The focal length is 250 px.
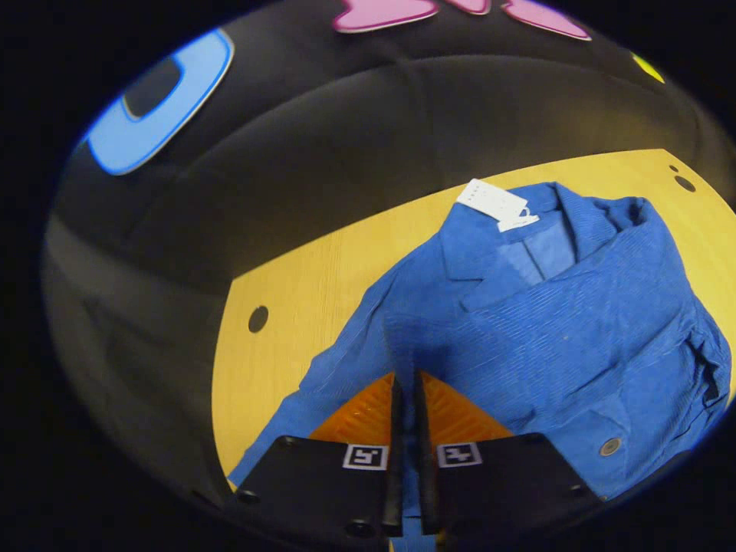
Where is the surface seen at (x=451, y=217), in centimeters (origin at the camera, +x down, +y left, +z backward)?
(-9.3, -11.4, -31.6)

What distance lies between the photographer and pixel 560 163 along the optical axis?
29.3 cm

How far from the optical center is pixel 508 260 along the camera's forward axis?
24.7 cm

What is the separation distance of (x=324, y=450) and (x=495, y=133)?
421mm

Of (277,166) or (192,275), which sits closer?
(277,166)

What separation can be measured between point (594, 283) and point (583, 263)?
3.2 cm

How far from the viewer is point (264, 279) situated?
0.470 metres

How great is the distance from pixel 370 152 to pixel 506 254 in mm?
238

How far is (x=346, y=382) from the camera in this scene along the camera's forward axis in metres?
0.228

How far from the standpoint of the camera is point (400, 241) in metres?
0.354

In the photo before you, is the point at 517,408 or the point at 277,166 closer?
the point at 517,408

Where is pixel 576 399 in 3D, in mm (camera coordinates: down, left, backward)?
(106, -153, -111)

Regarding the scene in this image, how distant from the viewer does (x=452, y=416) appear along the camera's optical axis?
0.083 metres

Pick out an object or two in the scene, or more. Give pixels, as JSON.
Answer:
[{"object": "snap button", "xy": [609, 445]}]

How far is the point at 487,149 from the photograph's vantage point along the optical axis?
0.299 m

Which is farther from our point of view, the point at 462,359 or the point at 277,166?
the point at 277,166

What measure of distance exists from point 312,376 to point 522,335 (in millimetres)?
222

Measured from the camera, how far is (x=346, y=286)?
1.152 feet
